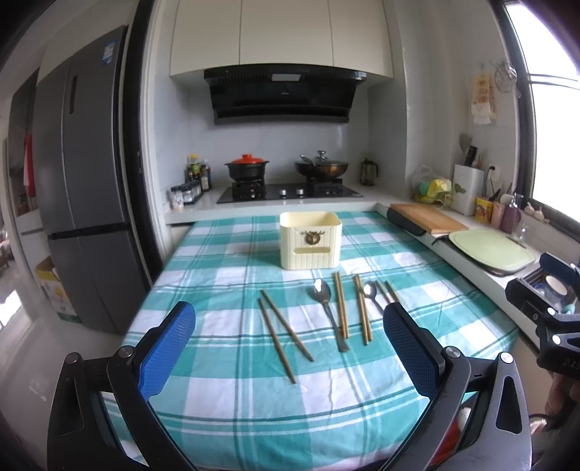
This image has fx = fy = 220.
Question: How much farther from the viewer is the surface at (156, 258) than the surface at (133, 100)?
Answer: About 30.5 cm

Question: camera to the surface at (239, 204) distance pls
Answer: About 103.0 cm

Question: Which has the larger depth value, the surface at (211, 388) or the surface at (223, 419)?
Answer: The surface at (211, 388)

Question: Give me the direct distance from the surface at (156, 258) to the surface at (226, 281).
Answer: About 61.6 cm

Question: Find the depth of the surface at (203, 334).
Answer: About 38.8 cm

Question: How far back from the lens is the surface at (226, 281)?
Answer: About 55.7 cm

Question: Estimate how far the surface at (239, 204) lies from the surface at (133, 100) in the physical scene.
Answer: About 72.0 cm

